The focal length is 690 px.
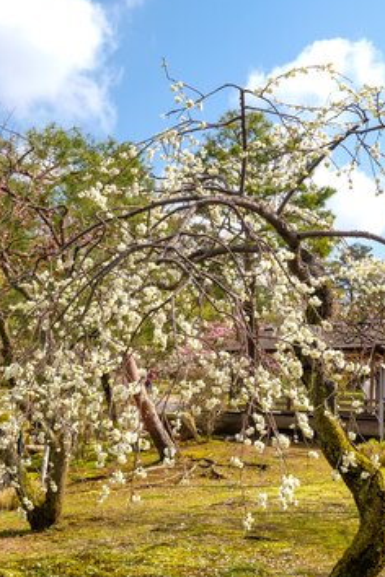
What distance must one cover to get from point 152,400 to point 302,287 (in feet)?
5.32

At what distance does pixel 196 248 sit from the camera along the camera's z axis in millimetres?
7745

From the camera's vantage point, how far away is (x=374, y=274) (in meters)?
10.3

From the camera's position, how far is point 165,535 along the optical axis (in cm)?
1013

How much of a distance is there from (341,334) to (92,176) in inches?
503

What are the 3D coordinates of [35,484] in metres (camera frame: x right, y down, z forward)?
(-2.68, 3.35, 11.63)

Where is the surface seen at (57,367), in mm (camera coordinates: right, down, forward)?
(-1099, 648, 5648)

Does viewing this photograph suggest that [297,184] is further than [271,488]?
No

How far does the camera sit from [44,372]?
5463 mm

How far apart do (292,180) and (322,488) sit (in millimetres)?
8365

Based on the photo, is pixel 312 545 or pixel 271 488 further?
pixel 271 488

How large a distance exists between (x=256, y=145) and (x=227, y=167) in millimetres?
642

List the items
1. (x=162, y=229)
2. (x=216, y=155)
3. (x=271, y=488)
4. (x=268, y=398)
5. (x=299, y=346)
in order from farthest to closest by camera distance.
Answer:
(x=216, y=155)
(x=271, y=488)
(x=162, y=229)
(x=299, y=346)
(x=268, y=398)

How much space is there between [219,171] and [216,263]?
2.54m

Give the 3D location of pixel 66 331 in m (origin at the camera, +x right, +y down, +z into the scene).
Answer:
(-0.94, 0.33, 5.19)

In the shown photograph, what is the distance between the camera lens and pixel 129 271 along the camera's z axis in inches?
278

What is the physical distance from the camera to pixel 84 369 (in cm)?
552

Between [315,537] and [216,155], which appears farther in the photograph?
[216,155]

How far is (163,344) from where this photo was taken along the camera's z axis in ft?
18.3

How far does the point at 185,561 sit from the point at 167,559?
22cm

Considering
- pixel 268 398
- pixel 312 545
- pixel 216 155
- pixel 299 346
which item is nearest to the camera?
pixel 268 398

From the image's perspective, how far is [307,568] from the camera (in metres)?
8.29

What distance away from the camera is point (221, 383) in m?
6.25
